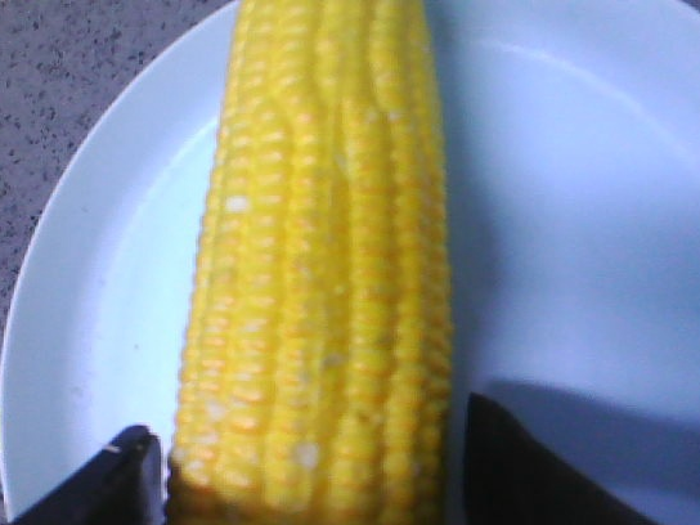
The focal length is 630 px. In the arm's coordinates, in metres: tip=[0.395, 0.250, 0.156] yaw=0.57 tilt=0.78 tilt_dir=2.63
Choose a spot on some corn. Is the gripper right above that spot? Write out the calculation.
Corn: at (305, 485)
Spot straight below the gripper: (319, 467)
Offset right in the picture ≈ 0.009 m (as if seen from straight overhead; perspective puts the point's pixel left of the landing spot)
Offset up in the picture ≈ -0.003 m
Picture right, in the arm's axes = (cos(yaw), sin(yaw)) = (cos(0.57), sin(0.57)) = (0.842, 0.540)
Picture up, in the arm's axes = (-sin(yaw), cos(yaw)) = (-0.540, 0.842)
Move = offset right × picture right + offset up × picture up = 0.009 × (0.842, 0.540) + (-0.003) × (-0.540, 0.842) = (0.009, 0.002) m
Goal = tip + move = (0.395, 0.250) + (0.009, 0.002) = (0.404, 0.252) m
Distance to move = √(0.009² + 0.002²) = 0.009 m
Lined up (within 0.02 m)? 0.009 < 0.02, so yes
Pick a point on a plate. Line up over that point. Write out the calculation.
Plate: at (583, 119)
Spot straight below the gripper: (319, 467)
Offset right in the picture ≈ 0.053 m
Offset up in the picture ≈ 0.072 m
Picture right, in the arm's axes = (cos(yaw), sin(yaw)) = (cos(0.57), sin(0.57)) = (0.842, 0.540)
Picture up, in the arm's axes = (-sin(yaw), cos(yaw)) = (-0.540, 0.842)
Move = offset right × picture right + offset up × picture up = 0.053 × (0.842, 0.540) + 0.072 × (-0.540, 0.842) = (0.006, 0.089) m
Goal = tip + move = (0.395, 0.250) + (0.006, 0.089) = (0.401, 0.339) m
Distance to move = √(0.006² + 0.089²) = 0.089 m
Lined up before the move (within 0.02 m)? 0.089 ≥ 0.02, so no
